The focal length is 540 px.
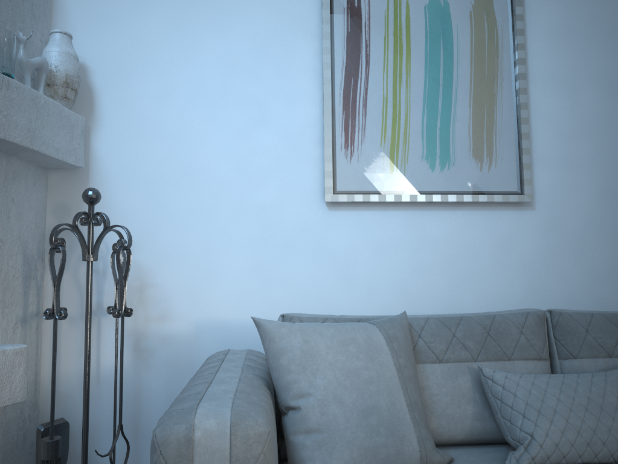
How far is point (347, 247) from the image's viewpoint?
2431mm

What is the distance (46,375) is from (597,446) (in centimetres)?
207

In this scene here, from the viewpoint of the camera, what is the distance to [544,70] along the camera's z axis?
259 cm

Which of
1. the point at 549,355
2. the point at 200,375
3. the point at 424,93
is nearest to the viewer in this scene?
the point at 200,375

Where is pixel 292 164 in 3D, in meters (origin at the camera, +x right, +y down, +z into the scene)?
(-0.07, -0.31, 2.45)

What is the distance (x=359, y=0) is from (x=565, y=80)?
3.50ft

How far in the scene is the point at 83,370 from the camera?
229 centimetres

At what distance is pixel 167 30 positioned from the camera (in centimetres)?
246

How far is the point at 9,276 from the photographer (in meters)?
2.05

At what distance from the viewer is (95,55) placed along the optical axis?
2422 mm

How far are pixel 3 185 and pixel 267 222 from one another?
1.05 m

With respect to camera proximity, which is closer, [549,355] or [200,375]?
[200,375]

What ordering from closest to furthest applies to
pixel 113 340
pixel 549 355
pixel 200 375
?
pixel 200 375, pixel 549 355, pixel 113 340

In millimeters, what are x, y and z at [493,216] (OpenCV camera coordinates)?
(859, -70, 2496)

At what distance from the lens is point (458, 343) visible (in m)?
1.76

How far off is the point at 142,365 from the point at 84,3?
1.64 m

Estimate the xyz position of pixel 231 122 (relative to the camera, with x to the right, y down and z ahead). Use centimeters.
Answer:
(-36, -50, 244)

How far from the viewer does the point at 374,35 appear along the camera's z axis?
8.20ft

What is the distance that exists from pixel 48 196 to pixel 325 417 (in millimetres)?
1660

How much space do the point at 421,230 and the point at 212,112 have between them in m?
1.10

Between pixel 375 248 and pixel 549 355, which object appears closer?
pixel 549 355

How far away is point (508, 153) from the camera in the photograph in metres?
2.50

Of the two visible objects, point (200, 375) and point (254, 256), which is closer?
point (200, 375)
